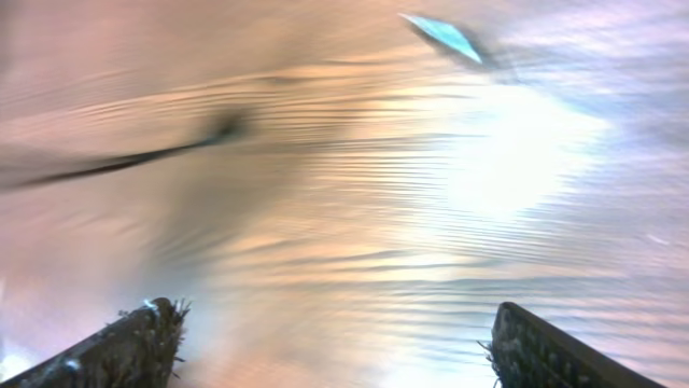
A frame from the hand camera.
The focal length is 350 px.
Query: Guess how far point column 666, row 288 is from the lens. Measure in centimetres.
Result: approx. 20.5cm
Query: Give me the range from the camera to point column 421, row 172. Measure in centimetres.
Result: approx. 27.9cm
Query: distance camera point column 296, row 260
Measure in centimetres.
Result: approx. 33.6cm
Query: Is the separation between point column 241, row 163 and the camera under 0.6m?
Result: yes
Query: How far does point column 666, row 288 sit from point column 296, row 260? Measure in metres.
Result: approx. 0.270m
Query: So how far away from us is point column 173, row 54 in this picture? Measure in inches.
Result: approx. 17.2in
